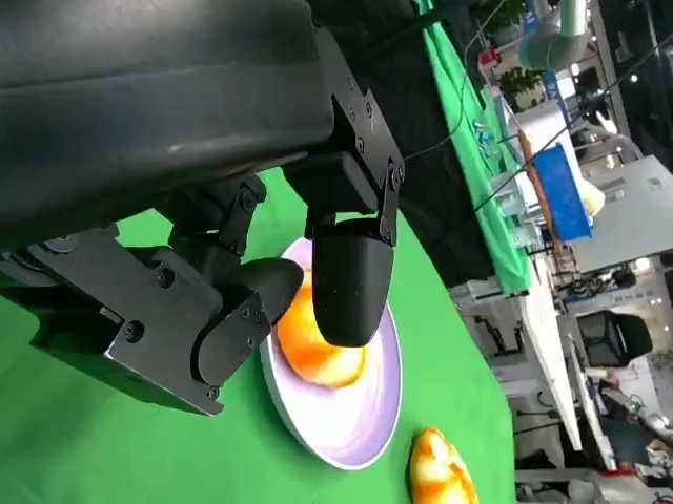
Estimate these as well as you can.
**Question:** Which lies at the greater depth: pixel (509, 270) or pixel (417, 263)? Answer in a sentence.
**Answer:** That would be pixel (509, 270).

**Question:** How far does pixel (278, 437) sit from pixel (645, 391)? Tell me briefly.
**Answer:** About 404.4 cm, straight-line.

**Question:** how far the plate at (368, 420) from pixel (62, 433)
Tell me briefly.
**Answer:** Just about 25.9 cm.

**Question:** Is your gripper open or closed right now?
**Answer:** My gripper is open, with a gap between its fingers.

**Question:** How far away does the plate at (368, 420) sit from the point where this was shot? Tell me briefly.
**Answer:** 38.0 cm from the camera.

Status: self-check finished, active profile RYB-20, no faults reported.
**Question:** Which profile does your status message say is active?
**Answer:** The active profile is RYB-20.

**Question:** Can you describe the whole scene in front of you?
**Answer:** My black gripper is over a green surface, near a pale pinkish plate with a rounded orange item on it. Another orange-yellow item lies on the green surface away from the plate. Behind is a cluttered indoor workspace with tables, a blue bin and a black chair.

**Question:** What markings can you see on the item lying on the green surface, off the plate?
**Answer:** Uneven pale and darker orange patches

